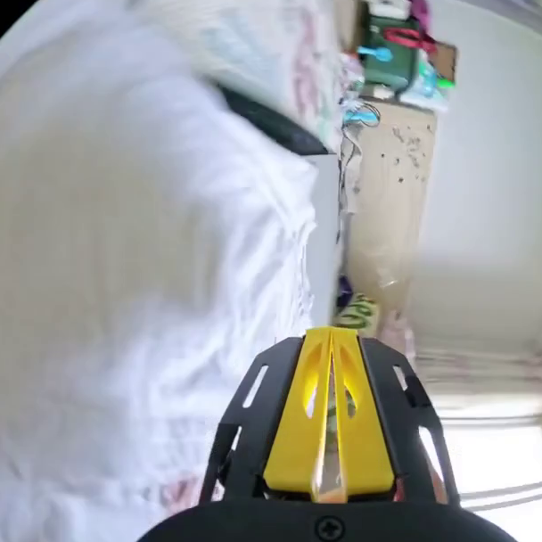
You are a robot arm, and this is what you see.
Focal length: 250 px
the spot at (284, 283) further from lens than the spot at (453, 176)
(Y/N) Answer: N
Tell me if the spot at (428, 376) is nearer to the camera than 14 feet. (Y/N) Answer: Y
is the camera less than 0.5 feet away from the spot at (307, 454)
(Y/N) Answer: Y
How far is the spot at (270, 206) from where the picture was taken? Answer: Approximately 0.7 feet.
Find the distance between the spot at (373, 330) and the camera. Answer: It's roughly 5.2 feet from the lens.
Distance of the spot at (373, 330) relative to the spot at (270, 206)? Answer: Just about 5.2 feet.
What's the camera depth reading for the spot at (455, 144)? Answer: 4.9 feet or so.
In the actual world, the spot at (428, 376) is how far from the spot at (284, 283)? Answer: approx 7.4 feet
